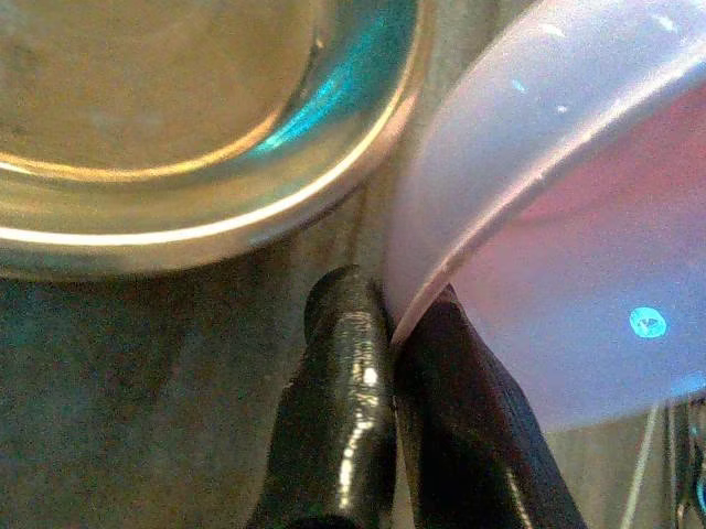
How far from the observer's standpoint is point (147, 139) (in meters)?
0.10

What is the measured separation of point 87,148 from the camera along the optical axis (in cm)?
9.6

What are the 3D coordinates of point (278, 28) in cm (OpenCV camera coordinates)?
(-2.0, -6.3, 12.4)

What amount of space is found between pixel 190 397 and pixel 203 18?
0.307 feet

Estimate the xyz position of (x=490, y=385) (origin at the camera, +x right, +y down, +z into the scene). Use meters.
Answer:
(0.020, 0.018, 0.062)

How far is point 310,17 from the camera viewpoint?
0.13m

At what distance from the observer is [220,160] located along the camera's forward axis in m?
0.11

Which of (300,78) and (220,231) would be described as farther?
(300,78)

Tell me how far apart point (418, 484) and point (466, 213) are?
0.04 m

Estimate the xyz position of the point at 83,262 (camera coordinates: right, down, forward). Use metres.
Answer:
(-0.042, 0.001, 0.070)

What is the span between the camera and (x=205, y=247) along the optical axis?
78mm

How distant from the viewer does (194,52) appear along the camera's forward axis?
0.11 m

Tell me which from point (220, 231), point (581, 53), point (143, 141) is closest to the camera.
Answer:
point (581, 53)

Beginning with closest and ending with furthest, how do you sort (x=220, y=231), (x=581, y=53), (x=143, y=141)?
(x=581, y=53), (x=220, y=231), (x=143, y=141)

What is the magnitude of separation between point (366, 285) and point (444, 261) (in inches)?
0.75

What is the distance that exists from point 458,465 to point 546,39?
0.06m

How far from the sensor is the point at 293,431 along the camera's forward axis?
5.8 cm

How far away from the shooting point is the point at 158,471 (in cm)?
9.2

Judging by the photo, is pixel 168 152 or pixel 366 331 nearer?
pixel 366 331

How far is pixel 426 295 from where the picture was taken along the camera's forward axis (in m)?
0.07

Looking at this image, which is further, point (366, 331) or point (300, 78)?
point (300, 78)

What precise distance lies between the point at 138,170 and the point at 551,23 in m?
0.09
